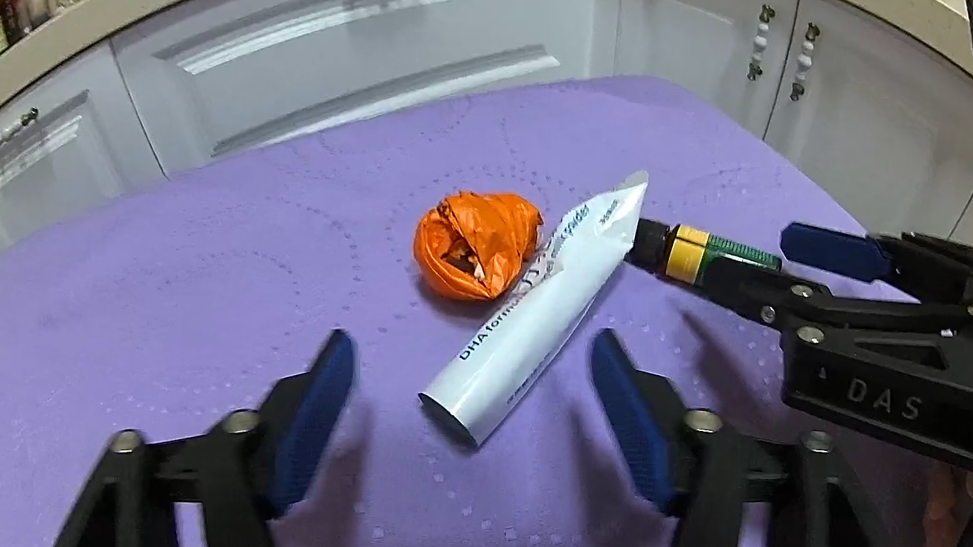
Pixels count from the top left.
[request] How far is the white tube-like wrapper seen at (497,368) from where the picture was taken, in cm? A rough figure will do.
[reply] 13 cm or so.
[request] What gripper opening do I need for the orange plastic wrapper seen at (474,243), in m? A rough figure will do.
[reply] 0.05 m wide.
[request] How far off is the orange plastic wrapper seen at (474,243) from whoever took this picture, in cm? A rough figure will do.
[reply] Depth: 16 cm.
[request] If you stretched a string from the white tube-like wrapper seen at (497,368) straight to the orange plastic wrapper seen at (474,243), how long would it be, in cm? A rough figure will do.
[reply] Roughly 5 cm in a straight line.
